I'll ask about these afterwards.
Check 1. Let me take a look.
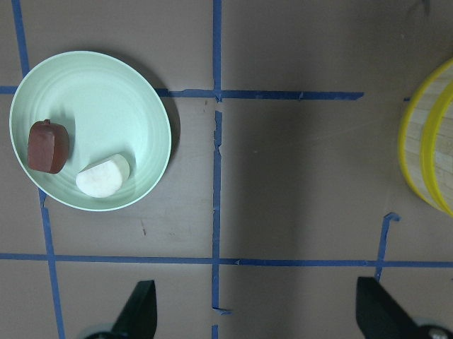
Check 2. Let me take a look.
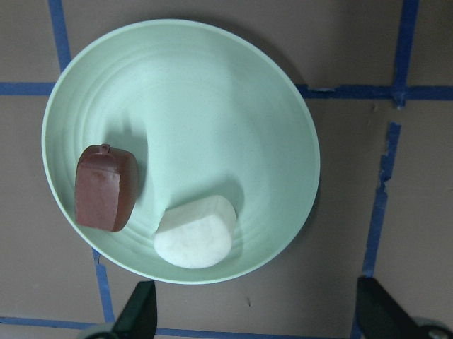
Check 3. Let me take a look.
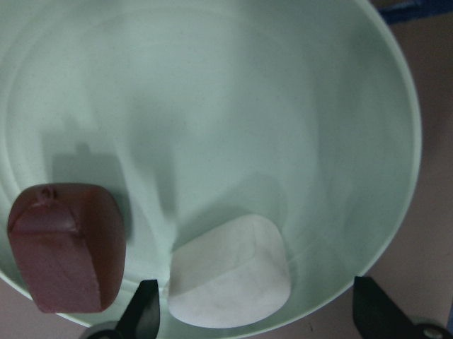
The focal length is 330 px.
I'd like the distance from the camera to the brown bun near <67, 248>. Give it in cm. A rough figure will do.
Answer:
~13 cm.
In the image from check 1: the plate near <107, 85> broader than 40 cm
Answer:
No.
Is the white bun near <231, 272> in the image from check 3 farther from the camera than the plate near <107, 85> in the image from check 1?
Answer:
No.
